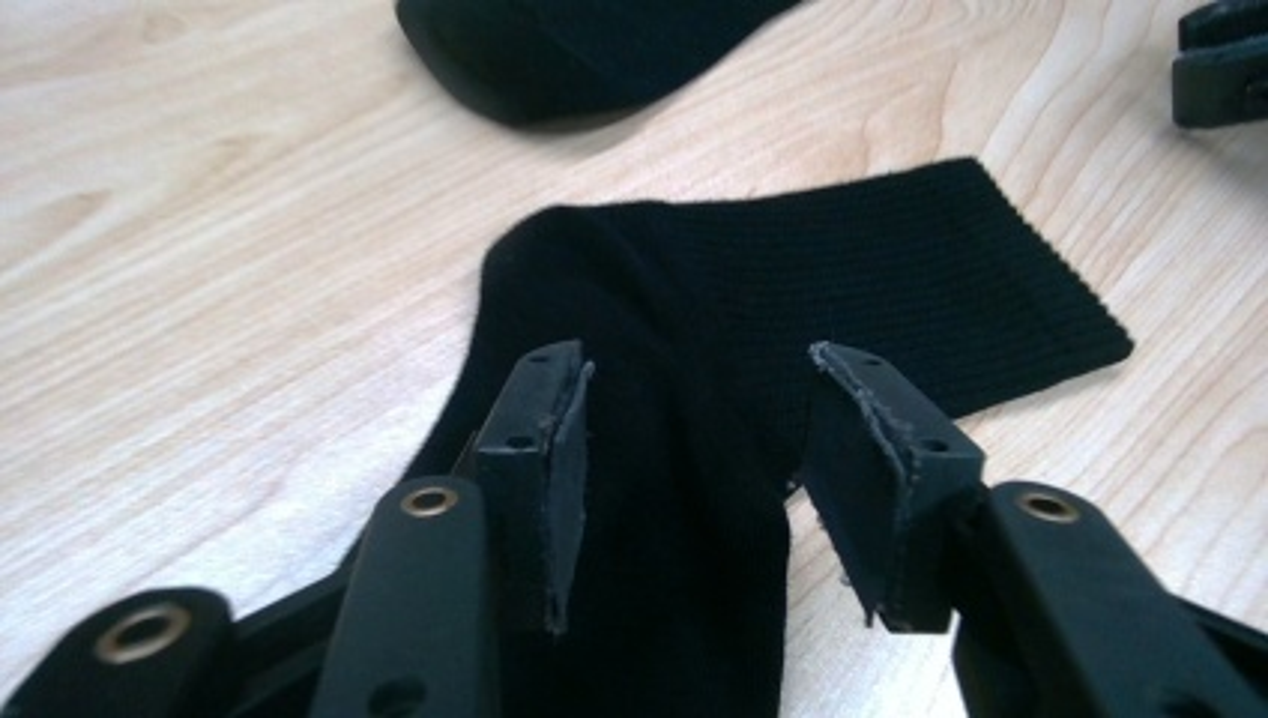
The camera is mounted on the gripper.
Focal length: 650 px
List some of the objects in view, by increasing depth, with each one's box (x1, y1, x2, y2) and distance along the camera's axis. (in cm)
1. black sock: [410, 162, 1130, 718]; 14.8 cm
2. black sock: [398, 0, 795, 126]; 17.8 cm

